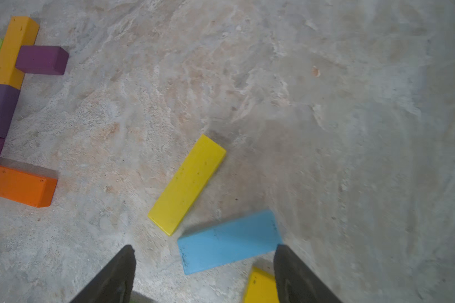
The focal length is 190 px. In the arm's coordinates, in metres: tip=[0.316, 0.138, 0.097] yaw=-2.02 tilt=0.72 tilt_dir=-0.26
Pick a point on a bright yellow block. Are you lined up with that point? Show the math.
Bright yellow block: pixel (261, 292)
Where the gripper would land, going straight down: (219, 229)
Gap right in the picture ≈ 0.033 m
Gap up in the picture ≈ -0.044 m
Picture right, in the arm's axes = (cos(yaw), sin(yaw)) = (cos(-2.02), sin(-2.02)) = (-0.434, -0.901)
Picture up, in the arm's axes = (-sin(yaw), cos(yaw)) = (0.901, -0.434)
Move = gap right × picture right + gap up × picture up = 0.033 × (-0.434, -0.901) + (-0.044) × (0.901, -0.434) = (-0.054, -0.011) m
Target = tip + move = (0.316, 0.138) + (-0.054, -0.011) = (0.262, 0.127) m
Length of the move = √((-0.054)² + (-0.011)²) = 0.055 m
Lined up (within 0.02 m)? 0.055 ≥ 0.02, so no
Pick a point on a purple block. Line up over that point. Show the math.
Purple block: pixel (43, 60)
Where the gripper would land, going straight down: (219, 229)
Gap right in the picture ≈ -0.218 m
Gap up in the picture ≈ 0.180 m
Picture right, in the arm's axes = (cos(yaw), sin(yaw)) = (cos(-2.02), sin(-2.02)) = (-0.434, -0.901)
Picture up, in the arm's axes = (-sin(yaw), cos(yaw)) = (0.901, -0.434)
Move = gap right × picture right + gap up × picture up = -0.218 × (-0.434, -0.901) + 0.180 × (0.901, -0.434) = (0.257, 0.118) m
Target = tip + move = (0.316, 0.138) + (0.257, 0.118) = (0.573, 0.256) m
Length of the move = √(0.257² + 0.118²) = 0.283 m
Already lined up (within 0.02 m)? 0.283 ≥ 0.02, so no
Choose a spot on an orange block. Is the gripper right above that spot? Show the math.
Orange block: pixel (27, 188)
Where the gripper would land, going straight down: (219, 229)
Gap right in the picture ≈ -0.208 m
Gap up in the picture ≈ 0.033 m
Picture right, in the arm's axes = (cos(yaw), sin(yaw)) = (cos(-2.02), sin(-2.02)) = (-0.434, -0.901)
Picture up, in the arm's axes = (-sin(yaw), cos(yaw)) = (0.901, -0.434)
Move = gap right × picture right + gap up × picture up = -0.208 × (-0.434, -0.901) + 0.033 × (0.901, -0.434) = (0.120, 0.173) m
Target = tip + move = (0.316, 0.138) + (0.120, 0.173) = (0.436, 0.311) m
Length of the move = √(0.120² + 0.173²) = 0.211 m
Lined up (within 0.02 m)? 0.211 ≥ 0.02, so no
